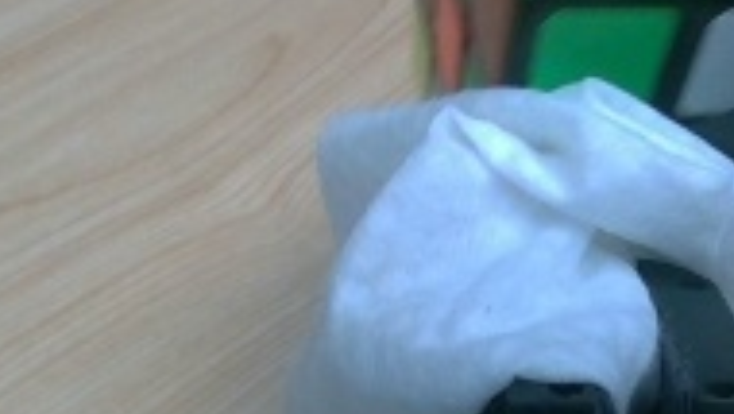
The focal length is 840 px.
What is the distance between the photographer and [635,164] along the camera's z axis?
0.298 feet

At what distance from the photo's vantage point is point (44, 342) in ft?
0.634

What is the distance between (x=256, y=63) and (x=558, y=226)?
174 millimetres

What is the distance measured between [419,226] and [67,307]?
0.128 m

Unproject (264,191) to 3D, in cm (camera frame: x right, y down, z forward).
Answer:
(-2.4, -0.3, 22.1)

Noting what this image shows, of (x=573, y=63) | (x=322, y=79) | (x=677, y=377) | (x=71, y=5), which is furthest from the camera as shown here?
(x=71, y=5)

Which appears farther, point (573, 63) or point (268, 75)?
point (268, 75)

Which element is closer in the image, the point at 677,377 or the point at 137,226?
the point at 677,377

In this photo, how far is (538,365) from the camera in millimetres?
85

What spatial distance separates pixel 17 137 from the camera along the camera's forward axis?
0.779 ft

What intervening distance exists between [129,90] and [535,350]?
186mm

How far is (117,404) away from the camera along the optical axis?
0.596ft

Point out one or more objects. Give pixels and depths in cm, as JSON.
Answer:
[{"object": "crumpled white wipe", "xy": [523, 257], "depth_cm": 9.2}]

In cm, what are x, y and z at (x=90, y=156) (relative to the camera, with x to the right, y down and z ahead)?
(-6.8, -1.2, 23.1)

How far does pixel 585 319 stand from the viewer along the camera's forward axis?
3.43 inches

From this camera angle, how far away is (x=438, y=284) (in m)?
0.093

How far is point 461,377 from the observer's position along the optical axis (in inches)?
3.50
